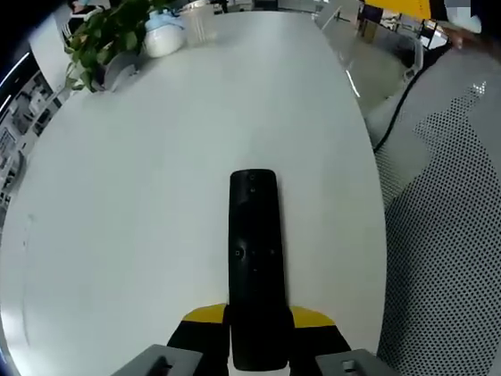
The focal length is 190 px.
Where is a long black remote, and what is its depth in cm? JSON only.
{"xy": [259, 311], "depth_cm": 10.4}
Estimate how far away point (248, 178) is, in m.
0.135
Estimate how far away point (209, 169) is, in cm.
17.3
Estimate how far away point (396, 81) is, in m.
1.252
